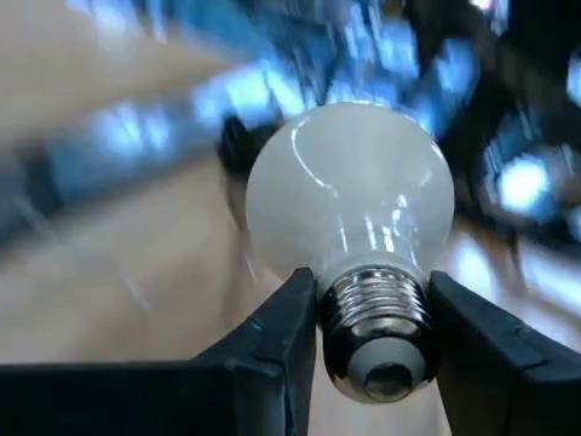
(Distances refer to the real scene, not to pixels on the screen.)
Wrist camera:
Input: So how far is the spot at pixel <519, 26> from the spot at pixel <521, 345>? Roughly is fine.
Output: Roughly 243mm.
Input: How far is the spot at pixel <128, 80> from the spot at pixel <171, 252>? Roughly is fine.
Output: Roughly 412mm.
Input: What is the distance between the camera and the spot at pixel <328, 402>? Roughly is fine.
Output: Roughly 347mm.
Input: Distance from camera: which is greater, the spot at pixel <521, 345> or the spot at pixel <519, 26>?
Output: The spot at pixel <519, 26>.
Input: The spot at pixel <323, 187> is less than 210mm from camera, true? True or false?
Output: True.
